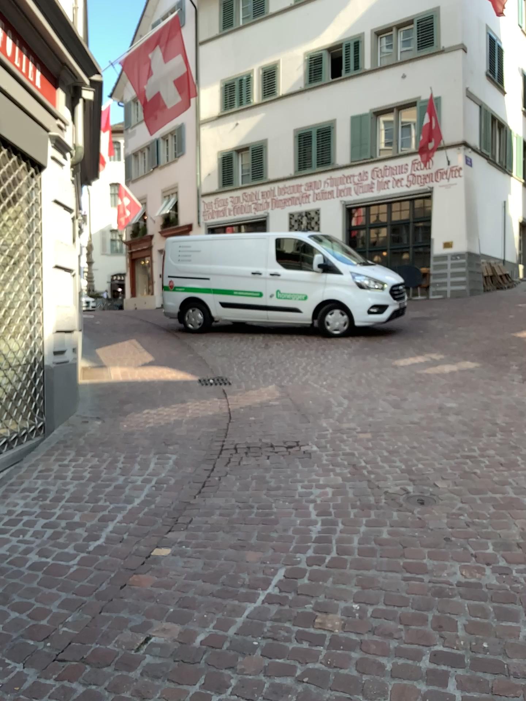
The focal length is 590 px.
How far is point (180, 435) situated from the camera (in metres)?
4.70

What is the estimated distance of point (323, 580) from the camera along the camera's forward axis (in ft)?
8.22

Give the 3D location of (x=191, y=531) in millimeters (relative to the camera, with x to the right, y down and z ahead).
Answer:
(-375, 948, 3049)

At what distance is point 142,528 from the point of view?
311cm

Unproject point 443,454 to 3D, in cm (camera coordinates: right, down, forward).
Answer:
(121, 72, 397)

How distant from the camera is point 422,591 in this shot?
2369mm

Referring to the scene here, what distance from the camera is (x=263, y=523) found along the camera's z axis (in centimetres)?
309

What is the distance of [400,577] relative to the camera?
8.14 feet

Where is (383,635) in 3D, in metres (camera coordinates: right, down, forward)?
(0.43, 1.03, 2.12)

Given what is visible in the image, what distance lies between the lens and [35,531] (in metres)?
3.10

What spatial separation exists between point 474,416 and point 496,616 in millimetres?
2799

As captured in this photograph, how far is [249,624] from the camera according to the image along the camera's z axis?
2.25 meters

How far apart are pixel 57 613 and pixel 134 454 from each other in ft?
6.07

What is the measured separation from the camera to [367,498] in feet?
10.9

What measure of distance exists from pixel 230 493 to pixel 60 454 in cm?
143

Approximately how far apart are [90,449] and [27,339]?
3.27 feet

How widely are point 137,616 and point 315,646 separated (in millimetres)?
745
